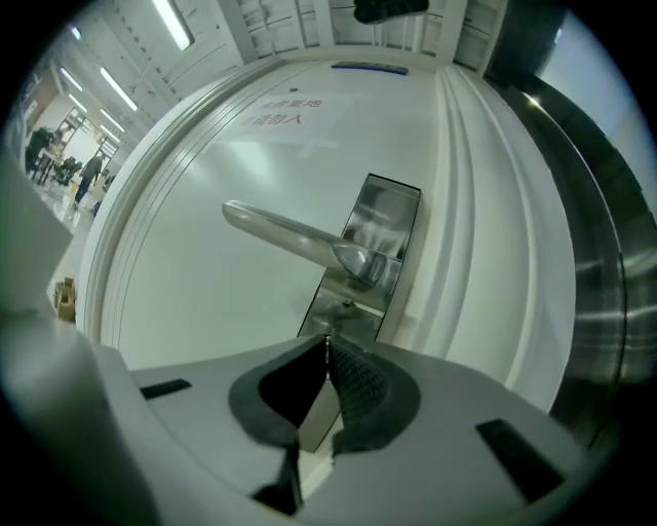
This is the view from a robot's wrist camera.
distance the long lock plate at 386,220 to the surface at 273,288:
139 millimeters.
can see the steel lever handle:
Yes.
